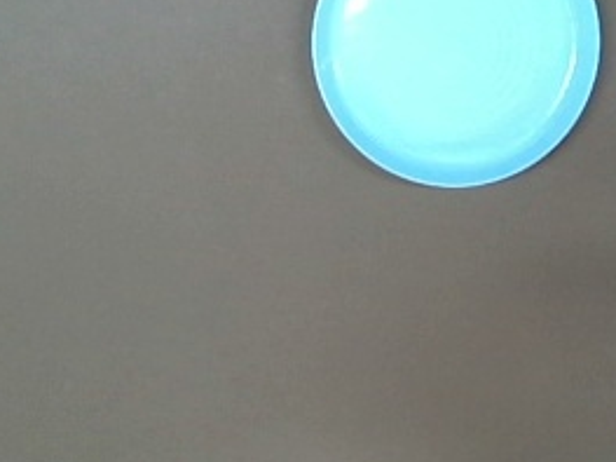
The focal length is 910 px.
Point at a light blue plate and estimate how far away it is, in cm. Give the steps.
Pixel: (455, 26)
Endpoints: (312, 42), (598, 42)
Size in pixels = 598 − 312 = 286 px
Physical size ≈ 18.6 cm
Distance from the camera = focal length × physical size ÷ size in pixels = 910 × 18.6 ÷ 286 = 59.2 cm
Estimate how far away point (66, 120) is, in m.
0.625
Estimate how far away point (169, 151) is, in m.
0.626
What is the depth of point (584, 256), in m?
0.626
